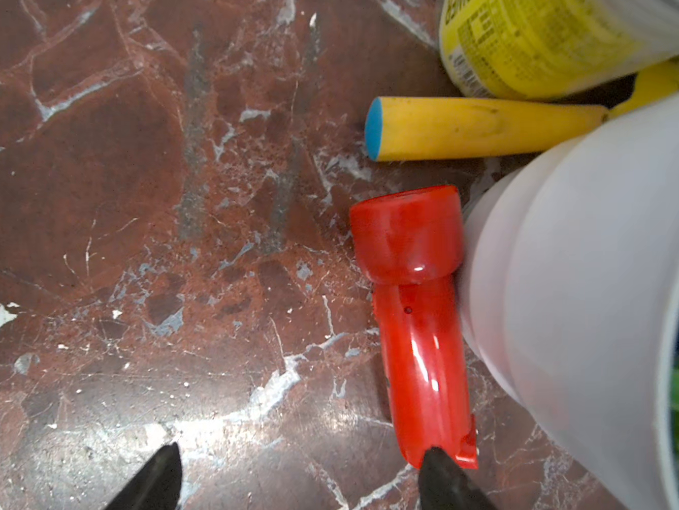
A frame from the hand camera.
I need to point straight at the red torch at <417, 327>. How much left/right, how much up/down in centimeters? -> right by 5.0, up by 0.1
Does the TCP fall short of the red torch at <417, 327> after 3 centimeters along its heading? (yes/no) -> yes
